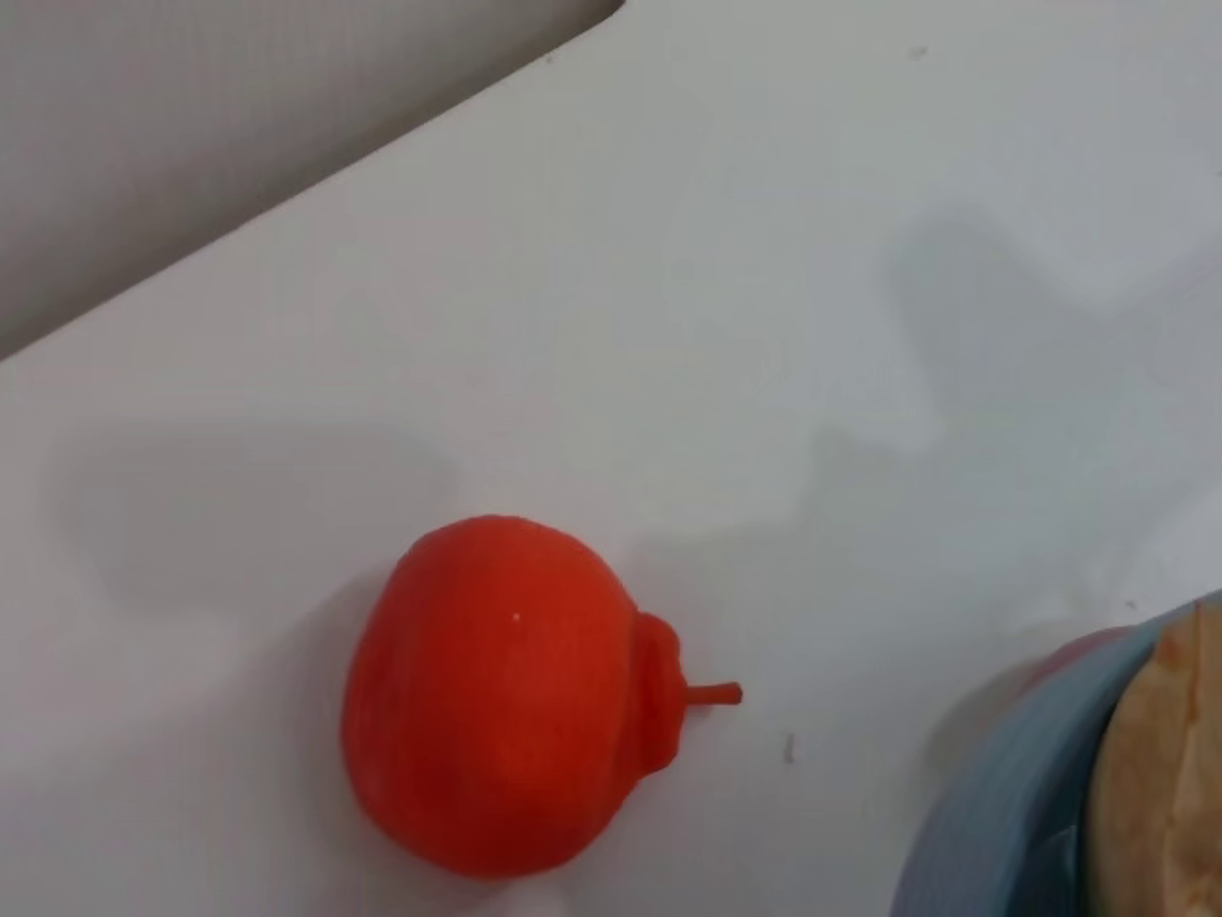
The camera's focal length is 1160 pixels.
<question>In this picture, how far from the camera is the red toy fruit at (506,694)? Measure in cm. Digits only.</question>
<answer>24.9</answer>
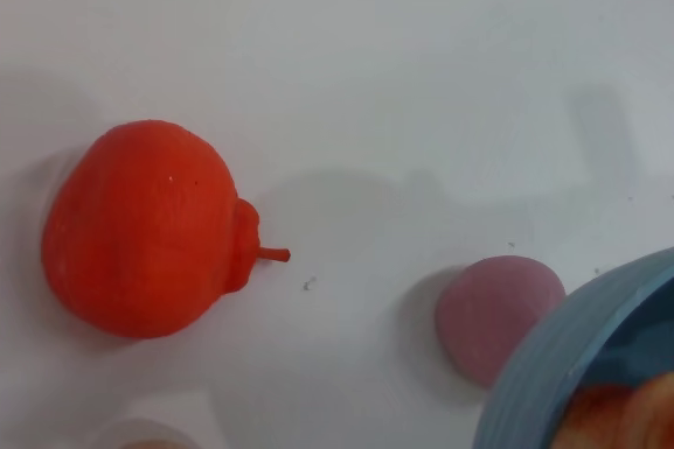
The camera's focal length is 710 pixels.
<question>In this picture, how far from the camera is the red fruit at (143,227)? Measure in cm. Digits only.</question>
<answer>24.8</answer>
